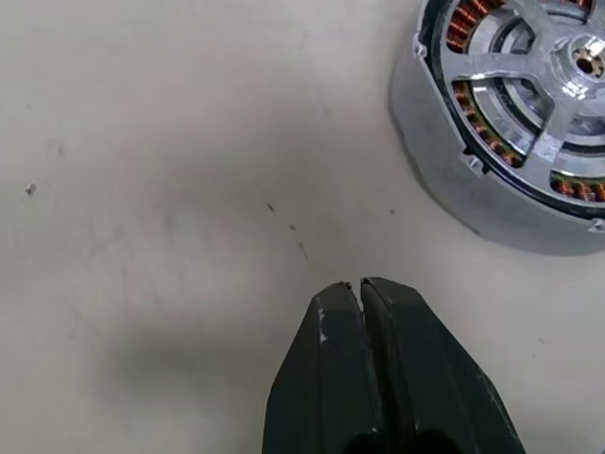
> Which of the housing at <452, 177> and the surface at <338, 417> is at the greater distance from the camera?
the housing at <452, 177>
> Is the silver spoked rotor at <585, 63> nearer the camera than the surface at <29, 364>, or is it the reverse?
the surface at <29, 364>
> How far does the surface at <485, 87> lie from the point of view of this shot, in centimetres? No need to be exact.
approx. 13 centimetres
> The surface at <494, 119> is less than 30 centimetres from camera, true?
yes
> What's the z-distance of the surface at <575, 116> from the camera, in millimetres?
approx. 125 millimetres
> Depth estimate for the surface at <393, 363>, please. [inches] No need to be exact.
approx. 3 inches
